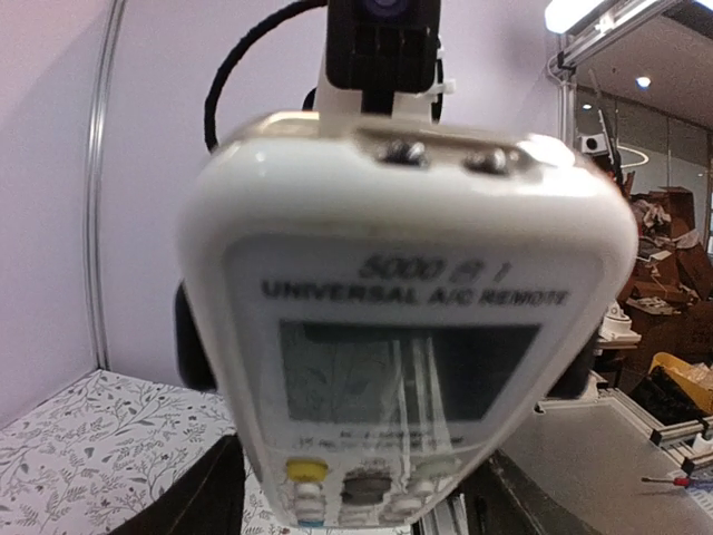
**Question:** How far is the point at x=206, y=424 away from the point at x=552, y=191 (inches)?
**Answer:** 28.2

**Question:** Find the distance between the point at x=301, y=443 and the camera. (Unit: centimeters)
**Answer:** 6.0

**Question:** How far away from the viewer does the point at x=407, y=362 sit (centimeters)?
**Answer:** 4.3

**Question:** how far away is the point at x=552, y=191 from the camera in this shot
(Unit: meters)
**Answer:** 0.031

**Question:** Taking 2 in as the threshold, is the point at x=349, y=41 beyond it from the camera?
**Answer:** yes

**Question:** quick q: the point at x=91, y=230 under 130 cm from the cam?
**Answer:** yes

